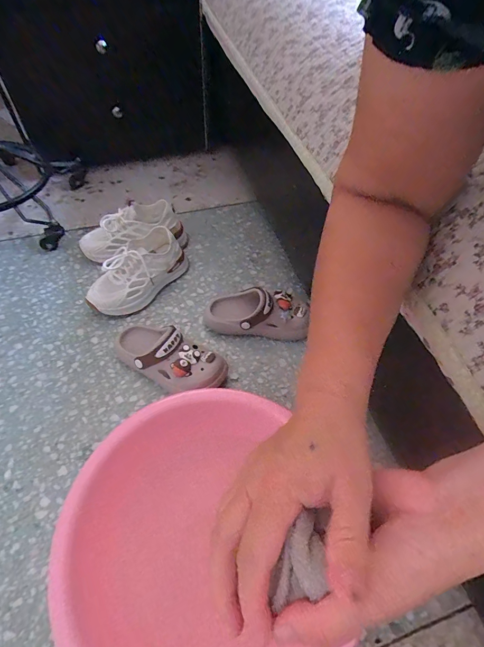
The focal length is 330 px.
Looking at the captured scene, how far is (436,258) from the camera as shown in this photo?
10.81 inches

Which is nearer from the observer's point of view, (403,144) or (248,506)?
(248,506)

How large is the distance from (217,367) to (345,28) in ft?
1.624

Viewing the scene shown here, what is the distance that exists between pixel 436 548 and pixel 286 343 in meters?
0.484

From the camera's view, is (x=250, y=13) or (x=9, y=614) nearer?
(x=9, y=614)

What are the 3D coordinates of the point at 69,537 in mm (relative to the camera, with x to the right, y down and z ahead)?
(-195, 242, 365)

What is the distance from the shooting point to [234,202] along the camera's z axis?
3.002 feet

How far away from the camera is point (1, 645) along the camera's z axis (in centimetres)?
37.6

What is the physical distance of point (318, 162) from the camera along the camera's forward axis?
0.392 metres

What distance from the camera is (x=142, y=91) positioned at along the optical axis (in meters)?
1.029

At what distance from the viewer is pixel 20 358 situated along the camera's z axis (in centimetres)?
60.4

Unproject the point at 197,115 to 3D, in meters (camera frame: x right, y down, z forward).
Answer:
(-0.177, -0.813, 1.321)

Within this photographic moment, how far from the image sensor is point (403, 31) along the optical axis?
176 mm

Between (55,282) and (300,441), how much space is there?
703 mm

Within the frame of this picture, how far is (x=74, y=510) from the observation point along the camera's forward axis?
0.379 m

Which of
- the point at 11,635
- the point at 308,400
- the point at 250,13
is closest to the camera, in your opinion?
the point at 308,400

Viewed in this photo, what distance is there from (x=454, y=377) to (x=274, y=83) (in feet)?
1.497

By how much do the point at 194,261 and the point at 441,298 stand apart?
59.1 cm

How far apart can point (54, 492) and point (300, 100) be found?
634 mm

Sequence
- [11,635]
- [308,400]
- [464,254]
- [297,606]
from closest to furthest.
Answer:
1. [297,606]
2. [308,400]
3. [464,254]
4. [11,635]

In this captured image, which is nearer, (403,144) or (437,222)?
(403,144)

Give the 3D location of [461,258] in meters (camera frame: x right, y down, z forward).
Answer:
(0.168, -0.049, 0.259)

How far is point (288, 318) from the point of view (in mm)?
619
